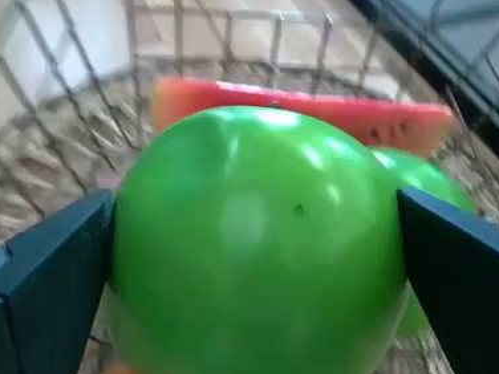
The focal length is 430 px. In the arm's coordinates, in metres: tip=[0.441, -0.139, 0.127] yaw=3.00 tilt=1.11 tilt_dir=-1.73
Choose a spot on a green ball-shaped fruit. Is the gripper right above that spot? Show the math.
Green ball-shaped fruit: at (258, 280)
Where the gripper would land: (268, 216)
Gap right in the image ≈ -0.006 m
Gap up in the image ≈ -0.025 m
Image right, in the arm's axes = (cos(yaw), sin(yaw)) = (cos(3.00), sin(3.00)) = (-0.990, 0.141)
Image up, in the arm's axes = (-sin(yaw), cos(yaw)) = (-0.141, -0.990)
Move = gap right · image right + gap up · image up = -0.006 · (-0.990, 0.141) + (-0.025) · (-0.141, -0.990) = (0.009, 0.024) m
Target = tip + move = (0.441, -0.139) + (0.009, 0.024) = (0.450, -0.115) m
Length of the move = √(0.009² + 0.024²) = 0.026 m
Lined up (within 0.02 m)? 0.026 ≥ 0.02, so no
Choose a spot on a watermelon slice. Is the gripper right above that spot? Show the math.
Watermelon slice: at (405, 126)
Where the gripper would land: (268, 216)
Gap right in the image ≈ 0.068 m
Gap up in the image ≈ 0.071 m
Image right, in the arm's axes = (cos(yaw), sin(yaw)) = (cos(3.00), sin(3.00)) = (-0.990, 0.141)
Image up, in the arm's axes = (-sin(yaw), cos(yaw)) = (-0.141, -0.990)
Move = gap right · image right + gap up · image up = 0.068 · (-0.990, 0.141) + 0.071 · (-0.141, -0.990) = (-0.077, -0.061) m
Target = tip + move = (0.441, -0.139) + (-0.077, -0.061) = (0.364, -0.200) m
Length of the move = √((-0.077)² + (-0.061)²) = 0.098 m
Lined up (within 0.02 m)? 0.098 ≥ 0.02, so no
